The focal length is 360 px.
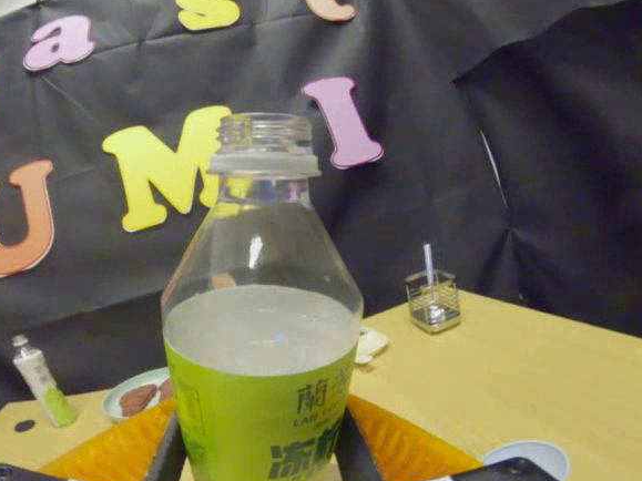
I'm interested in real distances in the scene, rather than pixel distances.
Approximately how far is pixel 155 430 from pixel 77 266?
738 millimetres

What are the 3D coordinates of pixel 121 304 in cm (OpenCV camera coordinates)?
(-43.5, 16.0, 68.7)

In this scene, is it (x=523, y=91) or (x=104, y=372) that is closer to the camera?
(x=104, y=372)

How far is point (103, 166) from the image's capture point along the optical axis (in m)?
0.70

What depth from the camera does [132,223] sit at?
0.72m

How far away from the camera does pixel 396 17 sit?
0.97 m

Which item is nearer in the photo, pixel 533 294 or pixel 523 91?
pixel 523 91

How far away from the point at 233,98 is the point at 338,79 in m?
0.30

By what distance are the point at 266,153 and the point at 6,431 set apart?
769 millimetres

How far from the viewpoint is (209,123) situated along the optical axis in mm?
794

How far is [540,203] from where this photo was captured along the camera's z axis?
36.07 inches

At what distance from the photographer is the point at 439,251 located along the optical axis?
969 mm

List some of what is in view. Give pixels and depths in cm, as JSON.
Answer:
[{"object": "uncapped bottle", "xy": [262, 372], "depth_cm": 8.5}, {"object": "table", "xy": [542, 384], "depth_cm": 33.1}]

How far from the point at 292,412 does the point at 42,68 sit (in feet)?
3.55

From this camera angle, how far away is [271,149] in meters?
0.10

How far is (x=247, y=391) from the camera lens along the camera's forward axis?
0.08m

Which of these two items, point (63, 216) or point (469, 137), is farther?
point (469, 137)

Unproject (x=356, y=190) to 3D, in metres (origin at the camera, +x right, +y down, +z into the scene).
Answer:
(0.092, -0.146, 0.896)
